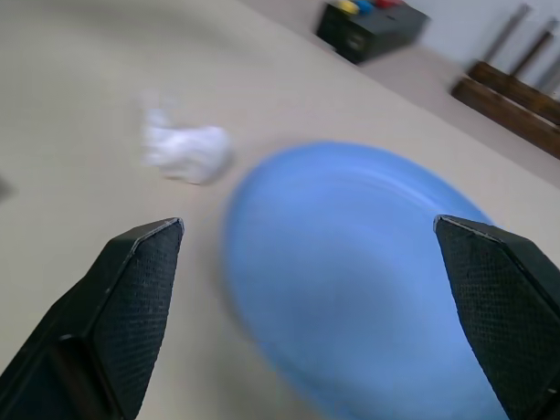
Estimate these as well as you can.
Operator: From this vantage point, how far off is the spot at (534, 282)?
Robot: From the lens, the spot at (534, 282) is about 65 mm away.
Operator: How far from the camera would you say the spot at (369, 217) is?
Robot: By my estimate, the spot at (369, 217) is 244 mm from the camera.
Operator: How far back from the lens is the spot at (370, 203)?
Robot: The spot at (370, 203) sits 255 mm from the camera.
Operator: At what distance from the camera does the spot at (466, 74) appear?
Robot: The distance between the lens and the spot at (466, 74) is 519 mm.
Operator: What's the distance to the spot at (491, 97) from the camera position?
Robot: The photo places the spot at (491, 97) at a depth of 434 mm.
Operator: Is the spot at (447, 267) more than 60 mm from where the picture was taken?
Robot: Yes
